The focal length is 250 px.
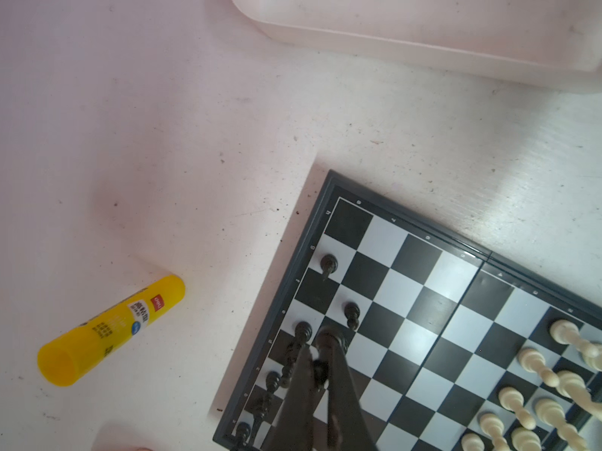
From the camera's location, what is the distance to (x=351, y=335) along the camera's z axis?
0.197 metres

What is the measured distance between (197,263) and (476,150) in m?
0.243

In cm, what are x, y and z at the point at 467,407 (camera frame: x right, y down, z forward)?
(13.1, 13.3, 19.2)

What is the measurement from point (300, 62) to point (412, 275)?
6.70 inches

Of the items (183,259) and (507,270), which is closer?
(507,270)

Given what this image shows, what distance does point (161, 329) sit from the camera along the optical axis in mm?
251

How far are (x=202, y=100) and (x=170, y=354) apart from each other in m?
0.221

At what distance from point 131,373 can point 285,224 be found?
21.8 cm

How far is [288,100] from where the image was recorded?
0.639 feet

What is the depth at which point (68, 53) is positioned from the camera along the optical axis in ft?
0.719

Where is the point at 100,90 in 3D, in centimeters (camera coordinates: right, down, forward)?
(-16.7, -10.6, 22.0)

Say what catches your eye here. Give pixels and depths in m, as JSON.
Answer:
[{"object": "yellow glue stick", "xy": [109, 331], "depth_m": 0.166}]

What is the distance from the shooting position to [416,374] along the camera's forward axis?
194 millimetres

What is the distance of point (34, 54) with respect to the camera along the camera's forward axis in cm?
22.4

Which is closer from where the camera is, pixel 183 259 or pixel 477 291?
pixel 477 291

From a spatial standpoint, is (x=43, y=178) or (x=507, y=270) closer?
(x=507, y=270)

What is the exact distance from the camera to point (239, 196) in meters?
0.215

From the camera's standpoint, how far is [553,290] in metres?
0.166
